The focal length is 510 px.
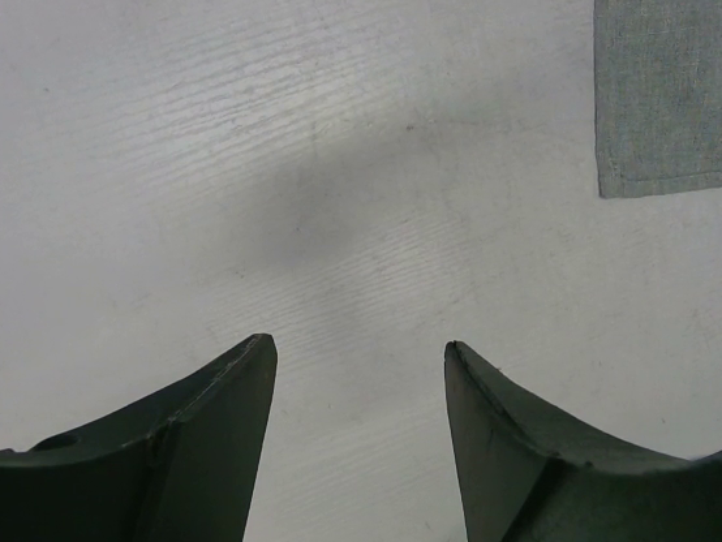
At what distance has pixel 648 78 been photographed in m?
0.263

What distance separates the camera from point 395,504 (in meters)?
0.307

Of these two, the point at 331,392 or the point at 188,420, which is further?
the point at 331,392

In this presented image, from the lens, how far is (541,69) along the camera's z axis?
0.255 meters

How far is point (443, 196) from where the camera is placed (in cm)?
26.4

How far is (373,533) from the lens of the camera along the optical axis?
31.0 cm

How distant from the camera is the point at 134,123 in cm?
23.9

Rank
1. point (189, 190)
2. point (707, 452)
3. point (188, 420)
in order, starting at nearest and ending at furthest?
point (188, 420) < point (189, 190) < point (707, 452)

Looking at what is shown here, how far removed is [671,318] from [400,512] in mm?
202

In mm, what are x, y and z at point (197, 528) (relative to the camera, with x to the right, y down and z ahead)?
(-29, 46, 90)

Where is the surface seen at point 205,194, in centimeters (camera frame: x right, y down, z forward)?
(-7.5, -3.6, 25.0)

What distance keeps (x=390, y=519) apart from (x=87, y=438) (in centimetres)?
27.2

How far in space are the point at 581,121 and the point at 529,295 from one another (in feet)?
0.311

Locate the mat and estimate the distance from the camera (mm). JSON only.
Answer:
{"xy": [691, 80], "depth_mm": 265}

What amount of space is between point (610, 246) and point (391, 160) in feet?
0.438

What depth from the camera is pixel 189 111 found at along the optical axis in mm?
240

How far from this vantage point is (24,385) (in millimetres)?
261

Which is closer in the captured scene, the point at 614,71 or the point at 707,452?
the point at 614,71
